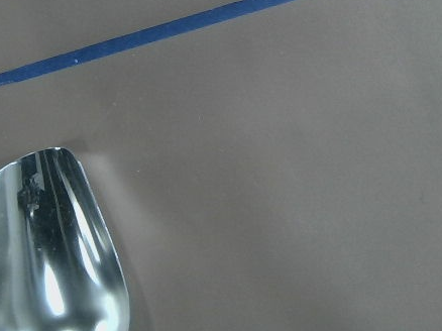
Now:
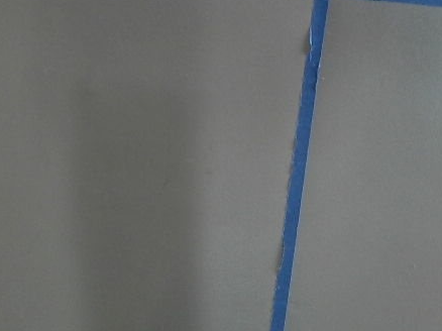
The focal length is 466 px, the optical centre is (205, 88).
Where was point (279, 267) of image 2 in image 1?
out of view
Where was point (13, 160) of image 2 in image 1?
[248, 239]
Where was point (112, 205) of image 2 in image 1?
[373, 244]
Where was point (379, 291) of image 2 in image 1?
out of view
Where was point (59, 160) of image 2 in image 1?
[297, 219]
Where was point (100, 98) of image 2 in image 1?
[315, 135]
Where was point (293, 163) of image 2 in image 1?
out of view
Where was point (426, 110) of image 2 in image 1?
out of view
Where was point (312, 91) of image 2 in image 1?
out of view
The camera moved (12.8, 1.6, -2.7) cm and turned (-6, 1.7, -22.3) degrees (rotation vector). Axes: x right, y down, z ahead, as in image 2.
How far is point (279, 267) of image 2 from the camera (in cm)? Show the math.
Same point in image 1: out of view, so can't triangulate
Depth by eye ≈ 33.7 cm
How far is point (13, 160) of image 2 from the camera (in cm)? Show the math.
Same point in image 1: (248, 239)
Lens distortion: small
With the camera's turn undone = (248, 239) rotated by (6, -1.7, 22.3) degrees = (184, 190)
Parallax in x = 184 - 13 = 171 px
Pixels from centre = 184 - 205 = -21 px
Depth = (focal length × move right - pixels from centre × move ahead) / parallax = (466 × 12.8 - (-21) × (-2.7)) / 171 = (5964.8 - 56.7) / 171 = 5908.1 / 171 = 34.6 cm
